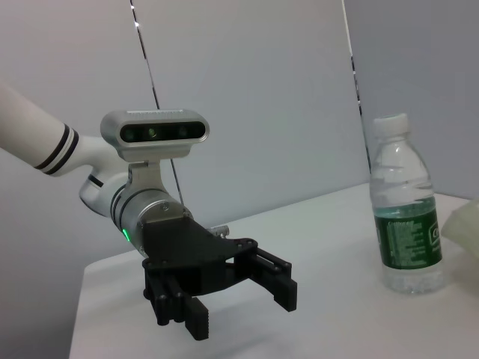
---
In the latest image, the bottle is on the right.
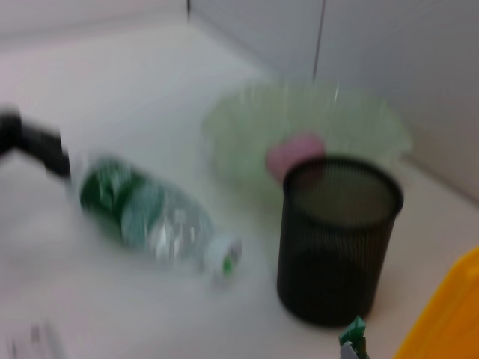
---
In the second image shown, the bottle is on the left.
